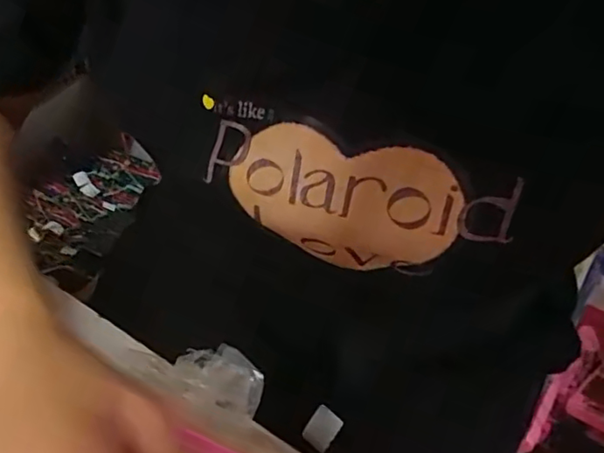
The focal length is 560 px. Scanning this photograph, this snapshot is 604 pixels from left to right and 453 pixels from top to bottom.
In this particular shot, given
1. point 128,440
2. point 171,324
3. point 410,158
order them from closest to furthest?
point 128,440 < point 410,158 < point 171,324

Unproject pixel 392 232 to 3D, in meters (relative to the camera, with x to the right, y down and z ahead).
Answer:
(0.038, 0.003, 0.264)

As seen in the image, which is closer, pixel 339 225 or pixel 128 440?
pixel 128 440

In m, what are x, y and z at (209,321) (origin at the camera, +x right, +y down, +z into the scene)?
(-0.076, 0.078, 0.453)

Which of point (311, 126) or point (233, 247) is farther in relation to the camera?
point (233, 247)

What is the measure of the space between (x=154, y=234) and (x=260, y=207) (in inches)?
8.35

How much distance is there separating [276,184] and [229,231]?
0.206 m

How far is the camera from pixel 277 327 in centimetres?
44.5

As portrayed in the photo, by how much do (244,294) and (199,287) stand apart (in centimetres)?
3.8

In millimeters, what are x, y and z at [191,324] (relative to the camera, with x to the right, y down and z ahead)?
(-90, 81, 452)

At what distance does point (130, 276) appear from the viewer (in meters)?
0.453

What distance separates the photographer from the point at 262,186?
0.888ft

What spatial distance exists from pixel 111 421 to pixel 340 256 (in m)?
0.144

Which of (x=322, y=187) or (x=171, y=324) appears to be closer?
(x=322, y=187)

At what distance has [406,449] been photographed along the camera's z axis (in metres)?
0.390

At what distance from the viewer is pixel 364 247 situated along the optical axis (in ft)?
0.905

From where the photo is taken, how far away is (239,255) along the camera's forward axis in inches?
18.34

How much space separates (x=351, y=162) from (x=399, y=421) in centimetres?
21.3

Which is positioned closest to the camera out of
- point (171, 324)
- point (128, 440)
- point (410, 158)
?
point (128, 440)

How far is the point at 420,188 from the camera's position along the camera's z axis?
252mm

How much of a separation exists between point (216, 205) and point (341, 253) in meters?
0.204

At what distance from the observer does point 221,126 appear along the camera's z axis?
27.2cm

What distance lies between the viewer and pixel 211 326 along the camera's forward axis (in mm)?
454
